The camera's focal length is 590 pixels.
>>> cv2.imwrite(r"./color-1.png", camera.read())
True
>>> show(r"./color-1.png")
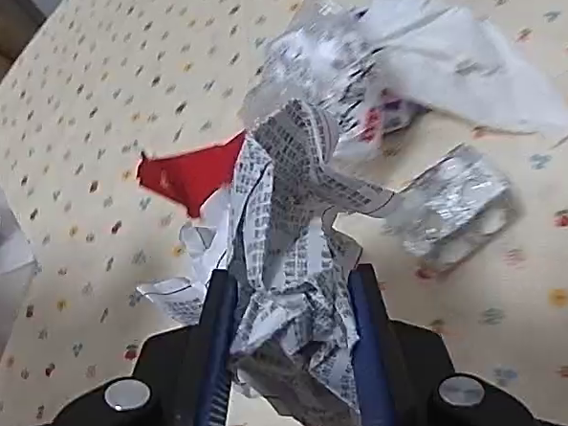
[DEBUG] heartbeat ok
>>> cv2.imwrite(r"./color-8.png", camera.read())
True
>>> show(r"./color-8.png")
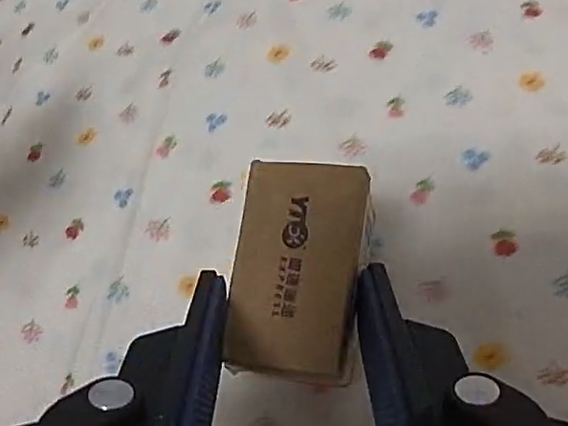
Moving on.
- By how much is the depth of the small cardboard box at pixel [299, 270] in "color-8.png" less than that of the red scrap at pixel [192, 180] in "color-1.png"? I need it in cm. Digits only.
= 17.8
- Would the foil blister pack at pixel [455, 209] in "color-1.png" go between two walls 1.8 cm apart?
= No
